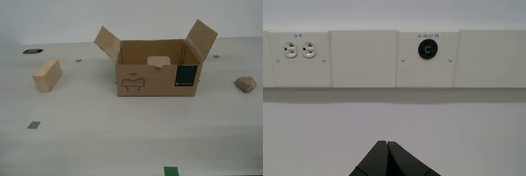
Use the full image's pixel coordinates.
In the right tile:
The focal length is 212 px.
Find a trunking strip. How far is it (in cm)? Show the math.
Location: (364, 58)
Edges: (364, 31), (364, 87)
Span in pixels = 87 - 31 = 56 px
True span ≈ 11.1 cm
Depth = focal length * true span / span in pixels = 212 * 11.1 / 56 = 42.0 cm
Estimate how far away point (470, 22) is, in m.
0.45
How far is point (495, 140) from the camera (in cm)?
55.4
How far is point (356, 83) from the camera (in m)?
0.45
